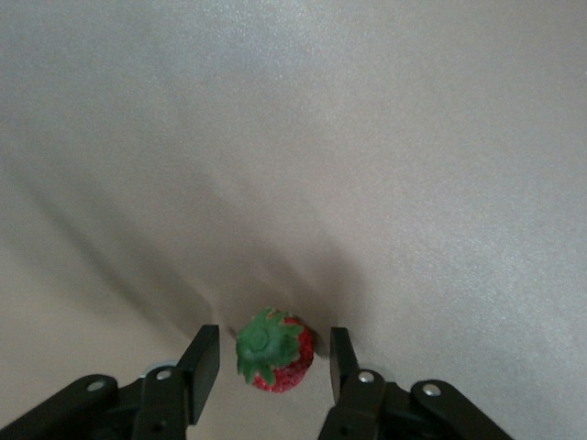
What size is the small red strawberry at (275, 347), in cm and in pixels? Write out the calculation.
Real size ≈ 3.0 cm
Edge pixels: (256, 386), (291, 316)
Size in pixels = √((291 - 256)² + (386 - 316)²) = 78 px
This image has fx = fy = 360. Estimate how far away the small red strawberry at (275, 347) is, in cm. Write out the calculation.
Depth = focal length · real size / size in pixels = 360 · 3.0 / 78 = 13.8 cm
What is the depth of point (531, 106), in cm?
13.3
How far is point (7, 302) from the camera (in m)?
0.168
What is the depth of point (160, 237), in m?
0.156
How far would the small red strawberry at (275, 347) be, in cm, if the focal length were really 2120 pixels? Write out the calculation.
Depth = focal length · real size / size in pixels = 2120 · 3.0 / 78 = 81.5 cm
